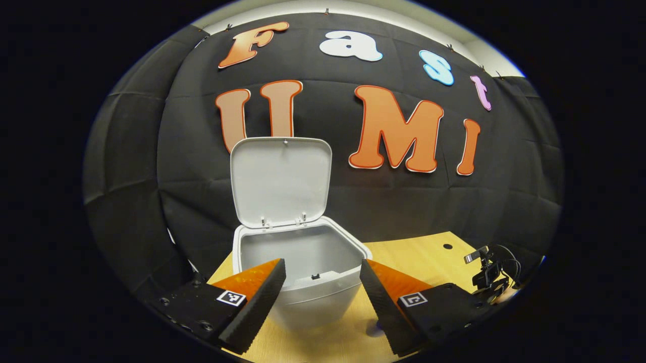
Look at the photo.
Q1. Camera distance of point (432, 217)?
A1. 25.6in

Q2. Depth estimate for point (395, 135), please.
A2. 18.8in

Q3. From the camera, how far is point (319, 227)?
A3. 15.1in

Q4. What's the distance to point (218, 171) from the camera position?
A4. 19.9in

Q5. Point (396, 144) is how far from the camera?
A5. 19.3in

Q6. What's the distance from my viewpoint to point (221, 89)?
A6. 15.4in

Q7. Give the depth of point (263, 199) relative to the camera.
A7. 12.4in

